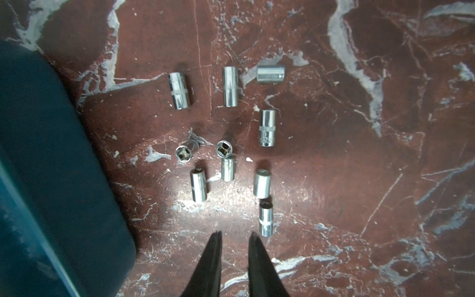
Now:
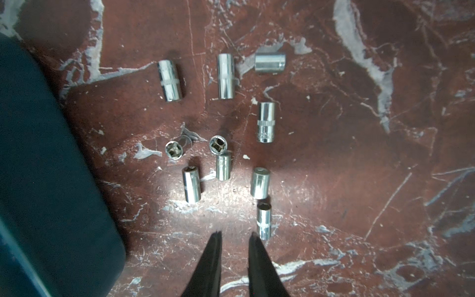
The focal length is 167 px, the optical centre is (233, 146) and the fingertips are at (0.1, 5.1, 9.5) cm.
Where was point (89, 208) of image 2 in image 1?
[103, 208]
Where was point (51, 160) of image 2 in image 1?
[72, 163]
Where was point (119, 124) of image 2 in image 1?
[131, 129]
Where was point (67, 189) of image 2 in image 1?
[85, 190]
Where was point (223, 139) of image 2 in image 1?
[228, 144]
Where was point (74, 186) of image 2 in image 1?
[91, 187]
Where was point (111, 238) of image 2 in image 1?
[122, 236]
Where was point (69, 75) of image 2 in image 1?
[86, 85]
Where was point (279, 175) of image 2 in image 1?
[280, 176]
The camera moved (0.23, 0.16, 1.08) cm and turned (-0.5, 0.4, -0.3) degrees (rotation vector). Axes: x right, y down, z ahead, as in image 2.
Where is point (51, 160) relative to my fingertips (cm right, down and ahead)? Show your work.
Same point in image 1: (72, 163)
Lens distortion: small
Without the rotation = (72, 163) rotated by (0.5, -0.4, 0.3) degrees = (70, 161)
Parallax in x = 70 - 51 = 19 px
Pixels from centre = 70 - 233 = -163 px
Depth = (focal length * move right - pixels from centre * move ahead) / parallax = (167 * 0.23 - (-163) * 1.08) / 19 = (38.41 - (-176.04)) / 19 = 214.45 / 19 = 11.3 cm
Right of the camera = (x - centre x) * depth / focal length = (51 - 233) * 11.3 / 167 = -12.3 cm
Down from the camera = (y - centre y) * depth / focal length = (160 - 146) * 11.3 / 167 = 0.9 cm
From the fingertips = (right, down, depth) - fingertips = (-12.3, 0.9, 11.3) - (0.1, 5.1, 9.5) = (-12.4, -4.2, 1.8) cm
Would closing now pinch that exact spot? no
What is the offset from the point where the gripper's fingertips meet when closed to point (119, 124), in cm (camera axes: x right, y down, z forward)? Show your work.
Same point in image 1: (131, 129)
Lens distortion: small, but non-square pixels can throw off triangulation
Depth ≈ 13.8 cm
Right of the camera = (x - centre x) * depth / focal length = (119 - 233) * 13.8 / 167 = -9.4 cm
Down from the camera = (y - centre y) * depth / focal length = (124 - 146) * 13.8 / 167 = -1.8 cm
From the fingertips = (right, down, depth) - fingertips = (-9.4, -1.8, 13.8) - (0.1, 5.1, 9.5) = (-9.5, -6.9, 4.3) cm
Would closing now pinch that exact spot? no
